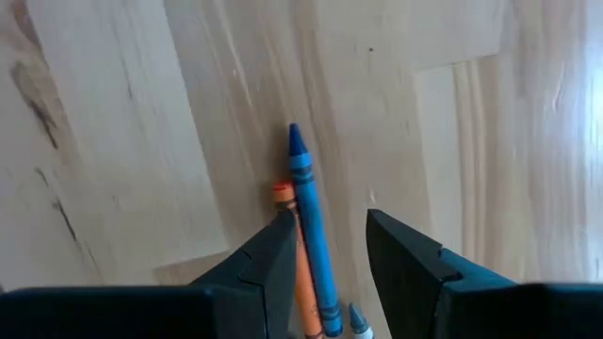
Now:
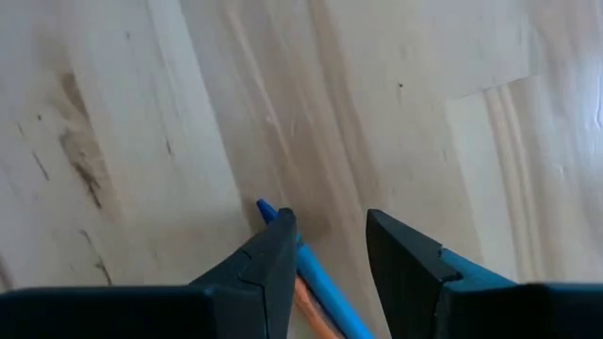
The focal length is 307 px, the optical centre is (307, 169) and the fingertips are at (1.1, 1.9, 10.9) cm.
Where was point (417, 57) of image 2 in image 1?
[391, 23]
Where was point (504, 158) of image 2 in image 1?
[464, 135]
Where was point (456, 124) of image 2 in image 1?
[422, 96]
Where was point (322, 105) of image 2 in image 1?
[291, 64]
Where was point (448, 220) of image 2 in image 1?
[404, 189]
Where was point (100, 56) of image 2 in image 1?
out of view
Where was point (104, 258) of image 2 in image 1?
[61, 200]
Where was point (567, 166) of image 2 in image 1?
[521, 149]
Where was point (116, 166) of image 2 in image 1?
[73, 106]
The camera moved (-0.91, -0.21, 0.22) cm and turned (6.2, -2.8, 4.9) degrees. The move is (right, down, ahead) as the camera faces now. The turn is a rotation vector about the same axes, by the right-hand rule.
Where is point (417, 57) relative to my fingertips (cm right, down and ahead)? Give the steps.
Same point in image 1: (391, 23)
Lens distortion: small
Corrected for the turn = (391, 23) rotated by (-6.2, 2.8, -4.9) degrees = (392, 53)
Parallax in x = 392 - 417 = -25 px
Pixels from centre = 392 - 307 = 85 px
Depth = (focal length * move right - pixels from centre * move ahead) / parallax = (307 * (-0.91) - 85 * 0.22) / (-25) = (-279.37 - 18.7) / (-25) = -298.07 / (-25) = 11.9 cm
Right of the camera = (x - centre x) * depth / focal length = (417 - 307) * 11.9 / 307 = 4.3 cm
Down from the camera = (y - centre y) * depth / focal length = (57 - 169) * 11.9 / 307 = -4.3 cm
From the fingertips = (right, down, depth) - fingertips = (4.3, -4.3, 11.9) - (1.1, 1.9, 10.9) = (3.2, -6.2, 1.0) cm
Is that point where the fingertips would close? no
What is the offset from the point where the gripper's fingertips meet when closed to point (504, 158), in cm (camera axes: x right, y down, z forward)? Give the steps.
Same point in image 1: (464, 135)
Lens distortion: small
Corrected for the turn = (464, 135) rotated by (-6.2, 2.8, -4.9) degrees = (480, 154)
Parallax in x = 480 - 504 = -24 px
Pixels from centre = 480 - 307 = 173 px
Depth = (focal length * move right - pixels from centre * move ahead) / parallax = (307 * (-0.91) - 173 * 0.22) / (-24) = (-279.37 - 38.06) / (-24) = -317.43 / (-24) = 13.2 cm
Right of the camera = (x - centre x) * depth / focal length = (504 - 307) * 13.2 / 307 = 8.5 cm
Down from the camera = (y - centre y) * depth / focal length = (158 - 169) * 13.2 / 307 = -0.5 cm
From the fingertips = (right, down, depth) - fingertips = (8.5, -0.5, 13.2) - (1.1, 1.9, 10.9) = (7.4, -2.4, 2.3) cm
Is that point where the fingertips would close? no
